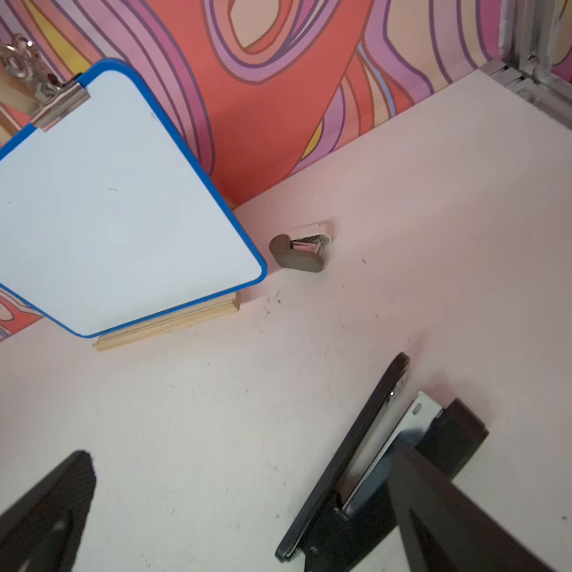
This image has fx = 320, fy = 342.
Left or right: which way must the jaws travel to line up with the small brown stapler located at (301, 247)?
Right.

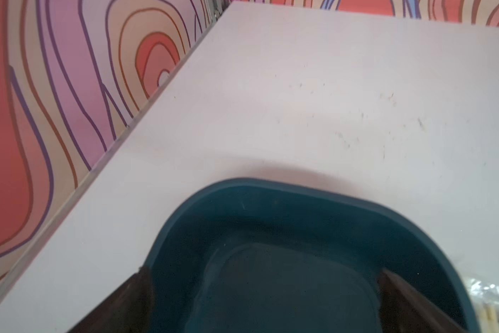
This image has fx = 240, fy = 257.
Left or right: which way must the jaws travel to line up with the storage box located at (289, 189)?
Right.

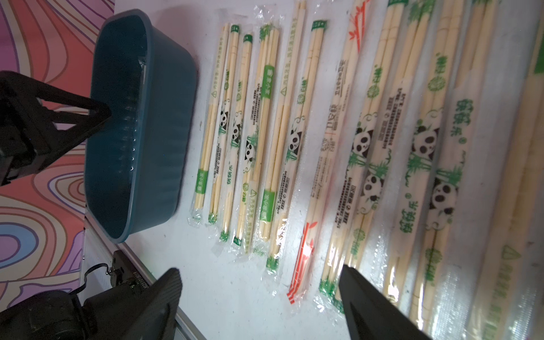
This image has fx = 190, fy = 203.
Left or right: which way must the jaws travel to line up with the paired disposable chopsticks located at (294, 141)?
Right.

